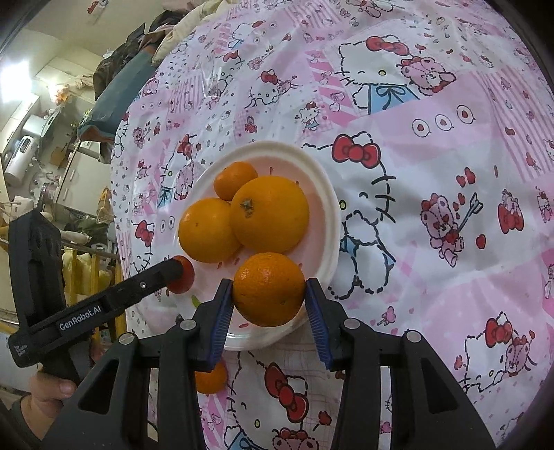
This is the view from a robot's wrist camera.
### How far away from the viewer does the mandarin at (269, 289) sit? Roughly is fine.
10 centimetres.

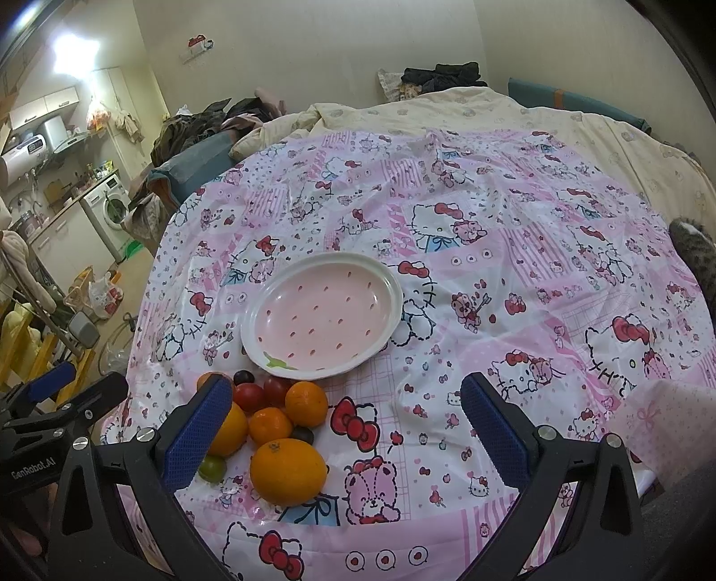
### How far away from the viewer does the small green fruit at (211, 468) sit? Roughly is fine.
20 centimetres.

